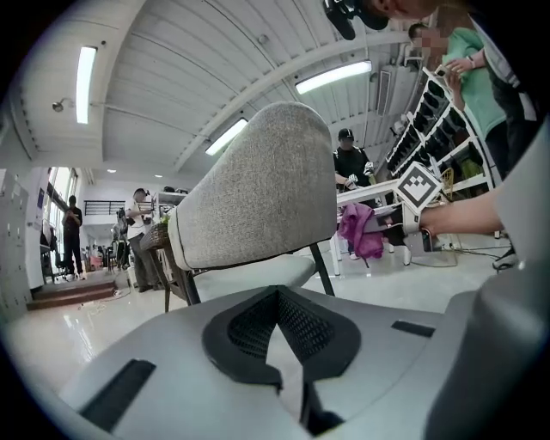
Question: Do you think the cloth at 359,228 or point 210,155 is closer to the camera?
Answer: The cloth at 359,228

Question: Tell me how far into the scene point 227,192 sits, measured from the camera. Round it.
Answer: 17 cm

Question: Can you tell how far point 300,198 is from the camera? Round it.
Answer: 20 cm

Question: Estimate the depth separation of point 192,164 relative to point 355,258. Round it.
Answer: 170 cm

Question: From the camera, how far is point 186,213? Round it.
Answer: 18 cm

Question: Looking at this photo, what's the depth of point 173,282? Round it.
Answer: 67 cm

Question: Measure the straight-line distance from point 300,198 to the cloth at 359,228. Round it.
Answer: 17 cm

